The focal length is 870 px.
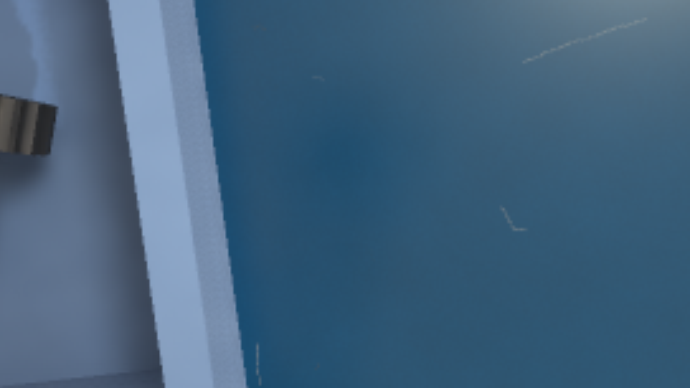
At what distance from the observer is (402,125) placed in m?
0.168

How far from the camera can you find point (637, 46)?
0.548ft

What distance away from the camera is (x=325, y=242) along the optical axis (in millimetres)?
169

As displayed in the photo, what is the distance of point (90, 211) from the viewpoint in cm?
16.5

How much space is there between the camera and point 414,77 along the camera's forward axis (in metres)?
0.167

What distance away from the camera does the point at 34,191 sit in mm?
165
